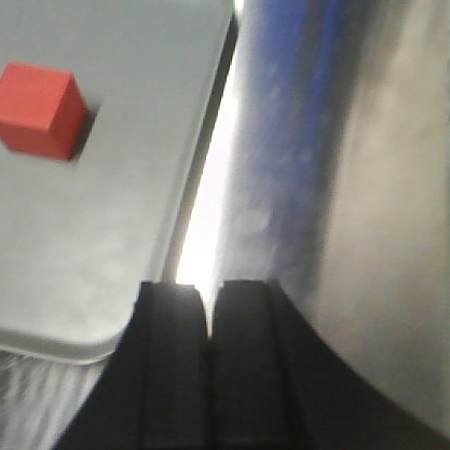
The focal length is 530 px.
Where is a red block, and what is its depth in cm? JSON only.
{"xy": [35, 110], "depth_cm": 27.0}
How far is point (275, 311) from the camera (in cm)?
10.3
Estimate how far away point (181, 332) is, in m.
0.10
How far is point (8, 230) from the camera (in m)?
0.28
